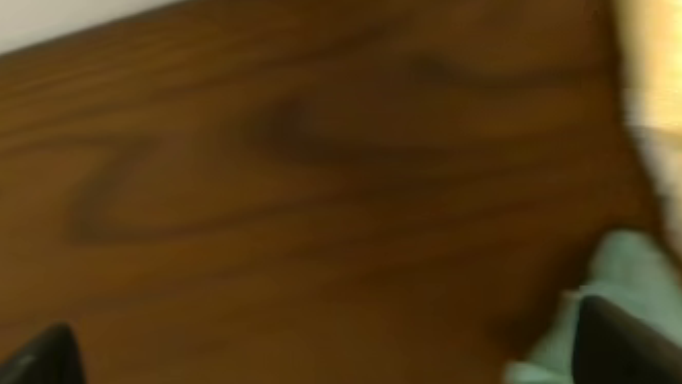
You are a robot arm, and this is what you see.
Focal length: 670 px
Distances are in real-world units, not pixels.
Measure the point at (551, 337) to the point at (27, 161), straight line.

~9.5 in

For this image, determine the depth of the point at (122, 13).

~12.5 in

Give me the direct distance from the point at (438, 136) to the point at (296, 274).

~3.5 in

